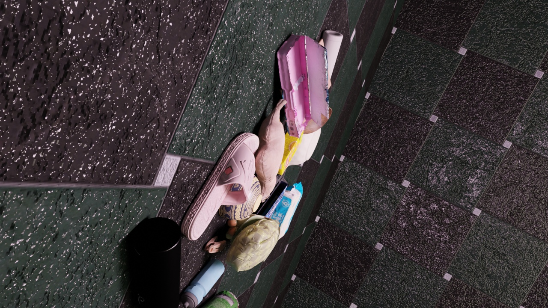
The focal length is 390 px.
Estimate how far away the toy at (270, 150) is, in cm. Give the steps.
Endpoints: (276, 104), (264, 201)
True size ≈ 22.9 cm
Size in pixels = √((276 − 264)² + (201 − 104)²) = 98 px
Depth = focal length × true size ÷ size in pixels = 390 × 22.9 ÷ 98 = 91.1 cm
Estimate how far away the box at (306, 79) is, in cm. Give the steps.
Endpoints: (293, 34), (298, 136)
True size ≈ 21.8 cm
Size in pixels = √((298 − 293)² + (136 − 34)²) = 102 px
Depth = focal length × true size ÷ size in pixels = 390 × 21.8 ÷ 102 = 83.4 cm
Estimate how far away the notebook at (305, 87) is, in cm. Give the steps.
Endpoints: (301, 35), (304, 126)
True size ≈ 22.4 cm
Size in pixels = √((304 − 301)² + (126 − 35)²) = 91 px
Depth = focal length × true size ÷ size in pixels = 390 × 22.4 ÷ 91 = 96.0 cm
